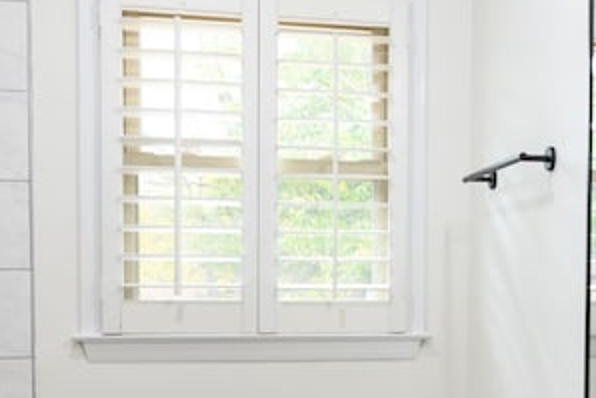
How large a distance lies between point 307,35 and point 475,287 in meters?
0.92

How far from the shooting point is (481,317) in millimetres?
2132

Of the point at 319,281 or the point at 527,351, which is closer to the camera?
the point at 527,351

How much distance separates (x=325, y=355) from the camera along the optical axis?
2.24 m

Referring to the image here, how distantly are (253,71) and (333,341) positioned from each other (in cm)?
84

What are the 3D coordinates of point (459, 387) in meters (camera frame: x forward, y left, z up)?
(2.25, -0.51, -0.60)

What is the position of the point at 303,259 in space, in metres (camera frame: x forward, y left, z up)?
(2.23, -0.02, -0.18)

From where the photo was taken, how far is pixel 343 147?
7.49 feet

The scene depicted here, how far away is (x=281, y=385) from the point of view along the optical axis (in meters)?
2.24

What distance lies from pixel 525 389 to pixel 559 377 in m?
0.21

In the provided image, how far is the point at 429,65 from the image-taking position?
2330mm

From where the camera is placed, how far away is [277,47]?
90.6 inches

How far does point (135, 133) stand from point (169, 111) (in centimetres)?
13

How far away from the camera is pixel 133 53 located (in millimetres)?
2265

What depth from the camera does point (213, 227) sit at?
2228 mm

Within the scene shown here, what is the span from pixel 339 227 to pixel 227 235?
1.09 ft

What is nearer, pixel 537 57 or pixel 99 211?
pixel 537 57

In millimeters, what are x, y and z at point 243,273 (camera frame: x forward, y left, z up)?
(2228, 159, -223)

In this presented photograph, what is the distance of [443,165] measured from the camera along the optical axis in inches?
90.9

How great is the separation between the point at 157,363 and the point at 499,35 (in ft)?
4.49
